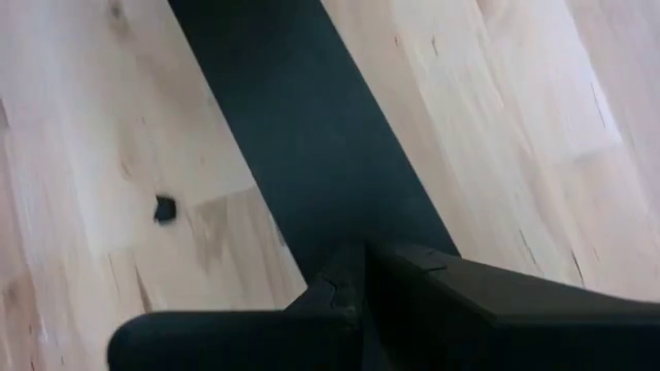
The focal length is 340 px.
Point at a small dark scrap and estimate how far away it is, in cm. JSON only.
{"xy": [166, 204], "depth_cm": 15.8}
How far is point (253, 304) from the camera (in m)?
0.156
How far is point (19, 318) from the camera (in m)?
0.157
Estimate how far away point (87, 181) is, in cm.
16.4
